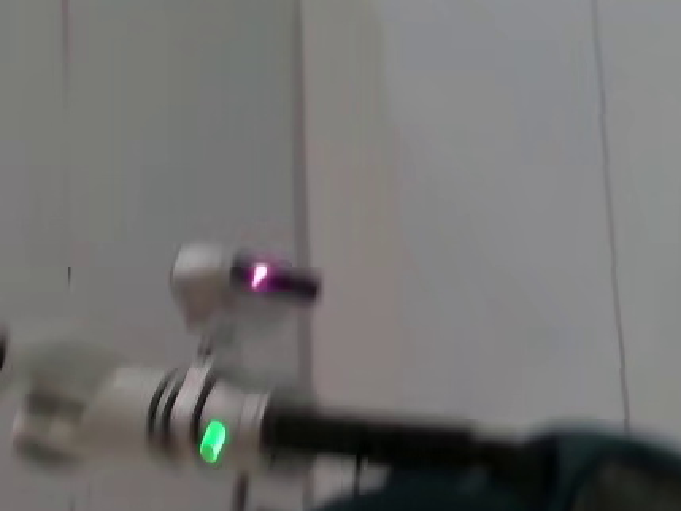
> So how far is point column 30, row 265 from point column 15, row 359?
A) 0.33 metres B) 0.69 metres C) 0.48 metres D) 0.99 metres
D
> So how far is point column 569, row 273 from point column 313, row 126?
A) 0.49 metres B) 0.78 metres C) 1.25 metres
B
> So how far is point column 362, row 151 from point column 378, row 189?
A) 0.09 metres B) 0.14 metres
A
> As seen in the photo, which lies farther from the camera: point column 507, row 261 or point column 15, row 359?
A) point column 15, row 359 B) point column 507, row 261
B
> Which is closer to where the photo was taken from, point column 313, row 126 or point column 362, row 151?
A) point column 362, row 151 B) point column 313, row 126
A
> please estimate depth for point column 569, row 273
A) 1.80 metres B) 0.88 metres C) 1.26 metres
B
